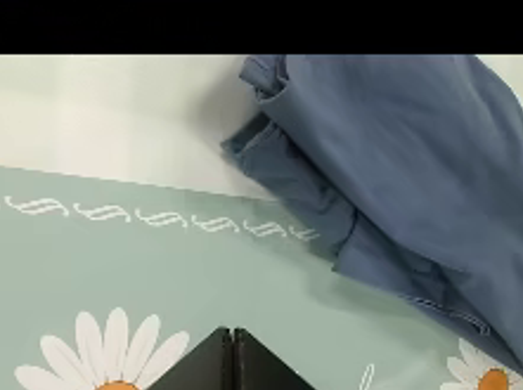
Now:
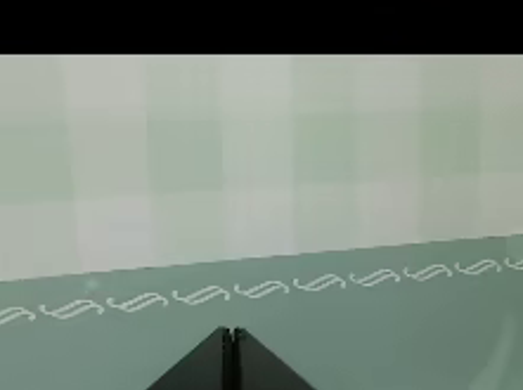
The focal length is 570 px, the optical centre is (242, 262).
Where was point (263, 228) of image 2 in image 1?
[223, 169]
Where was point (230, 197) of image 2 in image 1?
[198, 134]
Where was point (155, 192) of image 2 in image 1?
[132, 114]
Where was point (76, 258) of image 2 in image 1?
[50, 157]
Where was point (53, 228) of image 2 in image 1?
[33, 123]
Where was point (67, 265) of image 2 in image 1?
[40, 162]
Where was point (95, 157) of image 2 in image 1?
[84, 68]
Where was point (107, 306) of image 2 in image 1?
[72, 210]
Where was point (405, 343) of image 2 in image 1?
[331, 300]
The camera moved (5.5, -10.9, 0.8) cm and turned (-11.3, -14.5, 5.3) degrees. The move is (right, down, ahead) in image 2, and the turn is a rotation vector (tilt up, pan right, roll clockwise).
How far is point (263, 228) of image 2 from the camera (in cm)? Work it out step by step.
Match in image 1: (223, 169)
Lens distortion: small
Corrected for the turn = (223, 169) rotated by (11.3, 14.5, -5.3) degrees = (358, 39)
Parallax in y = 39 - 228 = -189 px
Pixels from centre = 39 - 262 = -223 px
Depth = (focal length × move down - pixels from centre × move ahead) / parallax = (570 × (-10.9) - (-223) × 0.8) / (-189) = (-6213 - (-178.4)) / (-189) = -6034.6 / (-189) = 31.9 cm
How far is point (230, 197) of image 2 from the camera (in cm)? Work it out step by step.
Match in image 1: (198, 134)
Lens distortion: small
Corrected for the turn = (198, 134) rotated by (11.3, 14.5, -5.3) degrees = (327, 4)
Parallax in y = 4 - 197 = -193 px
Pixels from centre = 4 - 262 = -258 px
Depth = (focal length × move down - pixels from centre × move ahead) / parallax = (570 × (-10.9) - (-258) × 0.8) / (-193) = (-6213 - (-206.4)) / (-193) = -6006.6 / (-193) = 31.1 cm
